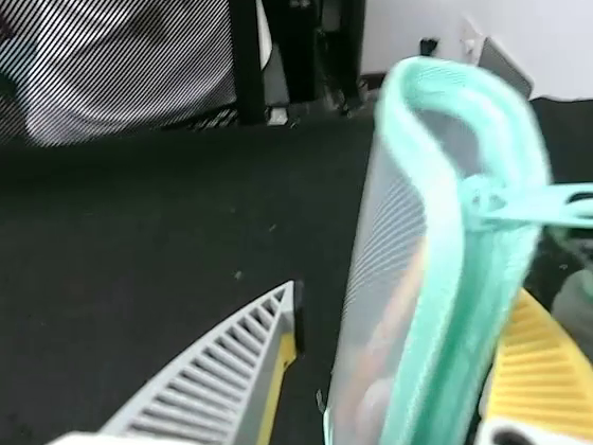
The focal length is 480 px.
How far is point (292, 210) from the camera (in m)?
0.400
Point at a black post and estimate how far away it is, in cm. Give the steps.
Position in the image: (248, 75)
Edges: (232, 45), (258, 43)
Apparent span = √((258 − 232)² + (45 − 43)²) = 26 px
Physical span ≈ 3.2 cm
Distance from the camera = focal length × physical span ÷ apparent span = 480 × 3.2 ÷ 26 = 59.1 cm
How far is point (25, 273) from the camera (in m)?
0.354
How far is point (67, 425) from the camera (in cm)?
28.0
